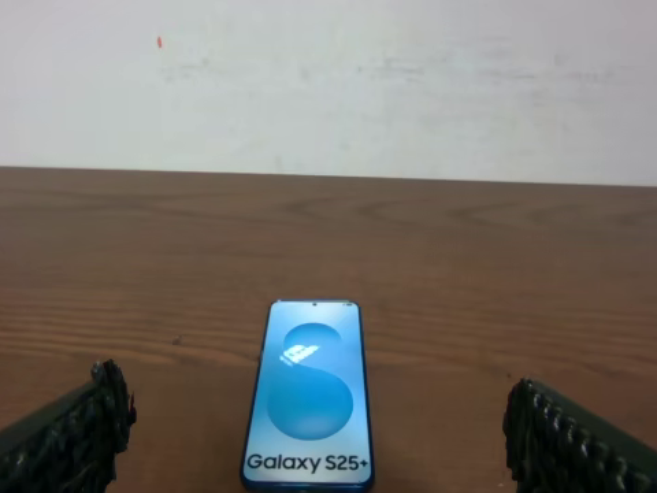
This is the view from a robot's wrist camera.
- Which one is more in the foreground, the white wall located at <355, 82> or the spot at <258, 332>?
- The spot at <258, 332>.
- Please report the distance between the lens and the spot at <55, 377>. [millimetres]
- About 302 mm.
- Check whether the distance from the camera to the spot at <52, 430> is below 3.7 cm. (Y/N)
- N.
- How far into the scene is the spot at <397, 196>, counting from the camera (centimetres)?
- About 56.4 cm.
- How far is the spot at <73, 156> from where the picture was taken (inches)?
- About 23.6 in.
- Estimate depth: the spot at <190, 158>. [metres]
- About 0.601 m.
